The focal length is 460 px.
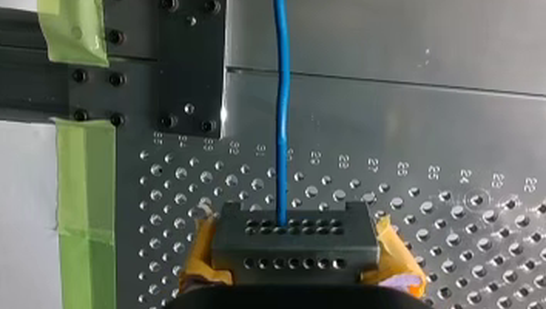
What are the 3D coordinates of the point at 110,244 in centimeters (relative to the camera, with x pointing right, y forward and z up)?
(-13.2, 37.8, -7.3)

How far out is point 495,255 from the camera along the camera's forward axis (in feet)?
1.013

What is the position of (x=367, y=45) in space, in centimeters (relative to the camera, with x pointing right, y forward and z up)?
(6.1, 30.2, 7.0)

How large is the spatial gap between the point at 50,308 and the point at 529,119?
404 millimetres

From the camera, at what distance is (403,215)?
1.042 feet

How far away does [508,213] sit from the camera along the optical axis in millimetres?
301

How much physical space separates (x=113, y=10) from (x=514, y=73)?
27.2 cm

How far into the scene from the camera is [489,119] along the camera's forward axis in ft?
0.962

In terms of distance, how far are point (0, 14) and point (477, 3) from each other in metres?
0.340

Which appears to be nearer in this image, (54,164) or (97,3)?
(97,3)

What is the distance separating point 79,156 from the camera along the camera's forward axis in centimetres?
36.8

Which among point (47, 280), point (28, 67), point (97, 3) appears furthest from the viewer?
point (47, 280)

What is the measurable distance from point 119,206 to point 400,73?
0.767 ft

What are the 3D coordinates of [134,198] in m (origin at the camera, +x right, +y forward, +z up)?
(-0.107, 0.364, -0.034)

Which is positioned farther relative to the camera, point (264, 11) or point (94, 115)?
point (94, 115)

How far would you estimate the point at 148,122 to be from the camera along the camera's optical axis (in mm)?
349

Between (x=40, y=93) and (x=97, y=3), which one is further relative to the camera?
(x=40, y=93)

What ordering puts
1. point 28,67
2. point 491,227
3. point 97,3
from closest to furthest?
point 491,227 < point 97,3 < point 28,67

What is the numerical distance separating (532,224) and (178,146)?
251 millimetres

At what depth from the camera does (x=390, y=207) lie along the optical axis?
0.319 m

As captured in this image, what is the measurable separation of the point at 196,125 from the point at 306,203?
0.315 ft

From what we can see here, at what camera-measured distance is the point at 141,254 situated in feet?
1.228

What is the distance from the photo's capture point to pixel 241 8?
0.317m
